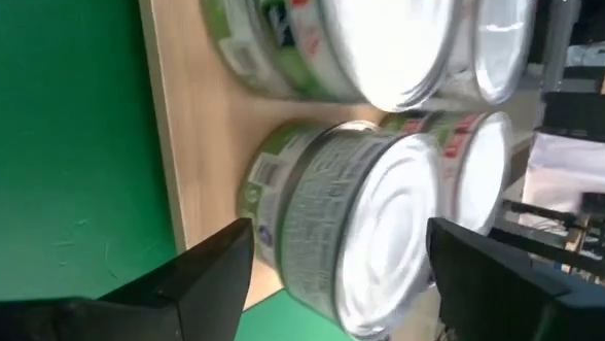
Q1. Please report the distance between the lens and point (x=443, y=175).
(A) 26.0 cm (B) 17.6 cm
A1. (B) 17.6 cm

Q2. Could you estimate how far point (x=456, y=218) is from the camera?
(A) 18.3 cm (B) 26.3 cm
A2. (A) 18.3 cm

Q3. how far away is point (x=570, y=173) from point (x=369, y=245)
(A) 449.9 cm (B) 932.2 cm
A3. (A) 449.9 cm

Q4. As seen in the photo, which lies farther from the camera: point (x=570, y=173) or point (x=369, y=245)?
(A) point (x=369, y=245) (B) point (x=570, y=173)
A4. (B) point (x=570, y=173)

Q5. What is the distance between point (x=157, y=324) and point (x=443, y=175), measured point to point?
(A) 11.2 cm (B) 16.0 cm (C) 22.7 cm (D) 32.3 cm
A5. (B) 16.0 cm

